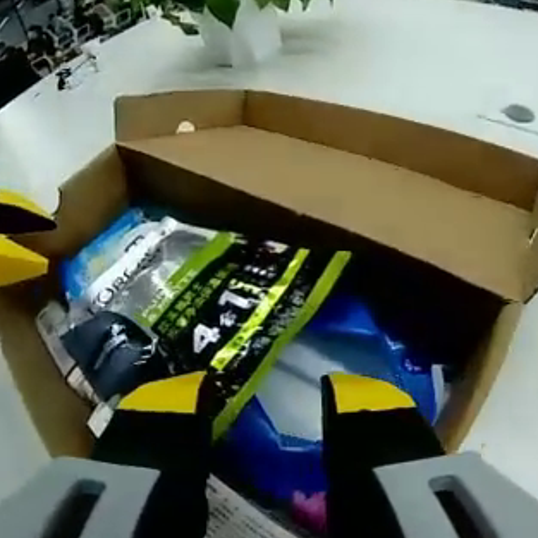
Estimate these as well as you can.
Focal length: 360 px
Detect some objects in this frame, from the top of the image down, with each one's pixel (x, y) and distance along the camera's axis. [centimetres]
1. white office chair: [64, 33], 513.9 cm
2. blue plastic package: [78, 272], 26.1 cm
3. blue plastic package: [274, 446], 12.1 cm

